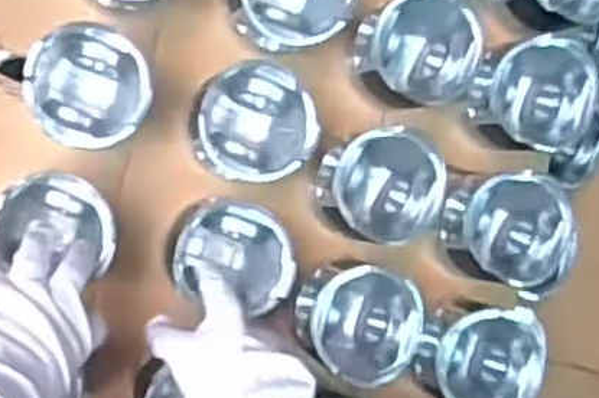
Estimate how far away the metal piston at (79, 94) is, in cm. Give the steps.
Endpoints: (22, 87), (153, 87)
Physical span ≈ 9.0 cm
Span in the image = 153 − 22 = 131 px
Focal length ≈ 910 px
Depth = focal length × physical span / span in the image = 910 × 9.0 / 131 = 62.5 cm
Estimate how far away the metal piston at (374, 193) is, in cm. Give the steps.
Endpoints: (315, 184), (447, 184)
Physical span ≈ 9.7 cm
Span in the image = 447 − 315 = 132 px
Depth = focal length × physical span / span in the image = 910 × 9.7 / 132 = 66.9 cm
